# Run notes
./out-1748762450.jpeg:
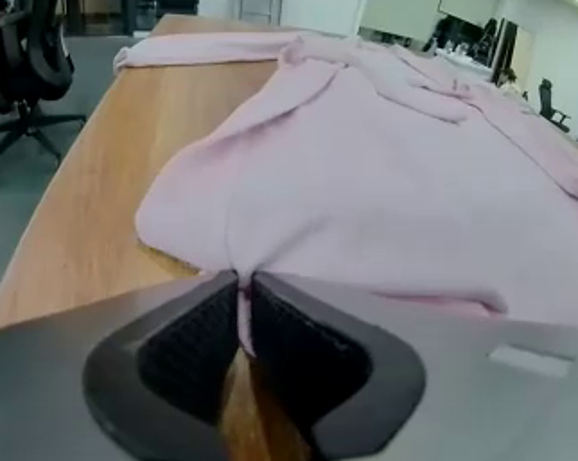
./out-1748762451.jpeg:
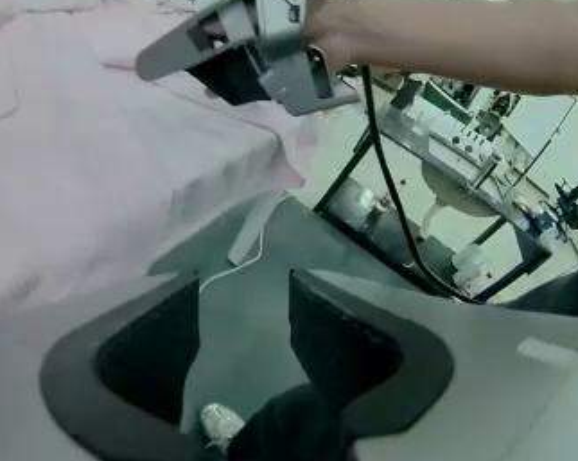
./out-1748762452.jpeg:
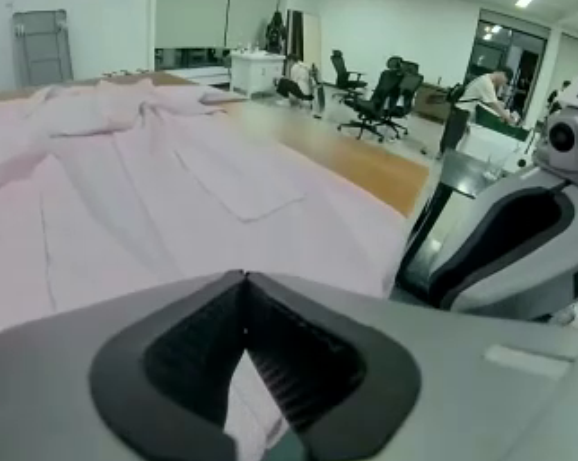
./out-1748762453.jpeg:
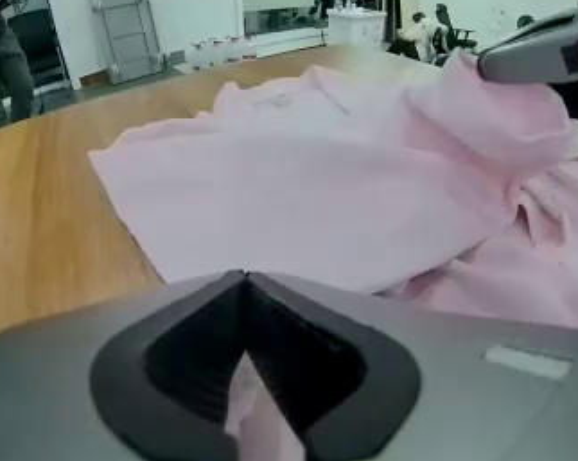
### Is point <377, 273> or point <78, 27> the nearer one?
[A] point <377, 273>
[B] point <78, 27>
[A] point <377, 273>

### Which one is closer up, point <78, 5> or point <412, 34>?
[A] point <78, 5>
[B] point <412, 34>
[A] point <78, 5>

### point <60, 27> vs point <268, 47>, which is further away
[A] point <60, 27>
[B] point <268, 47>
[B] point <268, 47>

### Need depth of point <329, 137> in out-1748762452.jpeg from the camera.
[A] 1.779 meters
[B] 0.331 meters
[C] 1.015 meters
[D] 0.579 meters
[D] 0.579 meters

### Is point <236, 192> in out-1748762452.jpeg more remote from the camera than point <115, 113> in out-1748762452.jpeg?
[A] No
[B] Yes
[A] No

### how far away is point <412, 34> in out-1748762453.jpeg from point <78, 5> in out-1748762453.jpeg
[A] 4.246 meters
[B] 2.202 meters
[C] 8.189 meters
[A] 4.246 meters

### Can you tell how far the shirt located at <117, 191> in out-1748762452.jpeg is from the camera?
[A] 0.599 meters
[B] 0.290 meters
[B] 0.290 meters

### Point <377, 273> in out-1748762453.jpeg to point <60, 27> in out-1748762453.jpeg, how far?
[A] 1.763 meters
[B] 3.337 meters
[B] 3.337 meters

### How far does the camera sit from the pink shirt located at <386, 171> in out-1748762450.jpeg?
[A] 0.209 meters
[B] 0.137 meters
[A] 0.209 meters

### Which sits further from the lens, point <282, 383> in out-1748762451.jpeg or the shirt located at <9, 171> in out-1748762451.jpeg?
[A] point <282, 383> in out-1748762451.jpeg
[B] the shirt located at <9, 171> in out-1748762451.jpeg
[A] point <282, 383> in out-1748762451.jpeg

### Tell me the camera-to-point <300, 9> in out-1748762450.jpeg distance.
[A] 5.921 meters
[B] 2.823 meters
[B] 2.823 meters

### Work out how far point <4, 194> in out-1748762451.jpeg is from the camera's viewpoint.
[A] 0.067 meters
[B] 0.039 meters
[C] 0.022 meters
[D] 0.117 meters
[D] 0.117 meters

